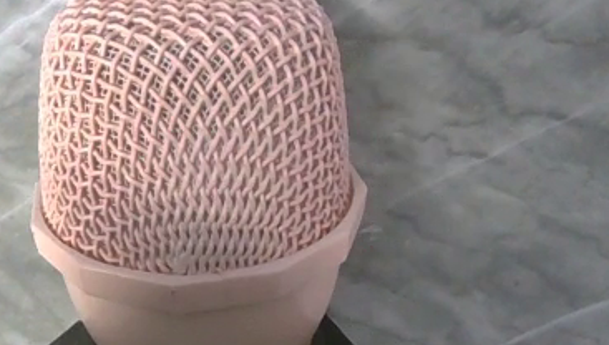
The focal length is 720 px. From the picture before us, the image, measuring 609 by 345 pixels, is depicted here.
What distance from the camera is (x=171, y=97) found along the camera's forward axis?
9.5cm

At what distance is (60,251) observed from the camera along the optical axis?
0.101 meters

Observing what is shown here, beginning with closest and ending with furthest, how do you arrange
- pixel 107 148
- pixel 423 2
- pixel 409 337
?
pixel 107 148
pixel 423 2
pixel 409 337

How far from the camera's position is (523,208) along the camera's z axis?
0.446 ft

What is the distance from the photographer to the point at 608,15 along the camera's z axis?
121 millimetres

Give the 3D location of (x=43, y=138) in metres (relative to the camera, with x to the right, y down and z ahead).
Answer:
(-0.038, -0.005, 0.102)

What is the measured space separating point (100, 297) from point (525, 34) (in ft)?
0.261

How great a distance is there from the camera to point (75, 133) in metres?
0.098

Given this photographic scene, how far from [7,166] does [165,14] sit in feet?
0.213

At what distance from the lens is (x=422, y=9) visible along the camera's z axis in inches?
4.82

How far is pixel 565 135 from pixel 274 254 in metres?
0.060

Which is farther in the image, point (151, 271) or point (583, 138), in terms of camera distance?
point (583, 138)

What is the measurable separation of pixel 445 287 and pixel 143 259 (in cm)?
7.0

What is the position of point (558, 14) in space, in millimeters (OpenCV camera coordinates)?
(40, -25, 121)

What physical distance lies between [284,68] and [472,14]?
40 millimetres

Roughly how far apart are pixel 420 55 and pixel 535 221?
38 mm

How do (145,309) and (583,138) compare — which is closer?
(145,309)

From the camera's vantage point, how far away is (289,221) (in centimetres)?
10.1

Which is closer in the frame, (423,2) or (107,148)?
(107,148)

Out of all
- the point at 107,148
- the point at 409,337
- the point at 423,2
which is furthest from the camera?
the point at 409,337

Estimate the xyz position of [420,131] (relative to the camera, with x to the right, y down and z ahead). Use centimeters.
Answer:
(2.0, -0.7, 13.1)

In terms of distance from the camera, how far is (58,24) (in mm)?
100

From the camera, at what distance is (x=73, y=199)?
99 millimetres
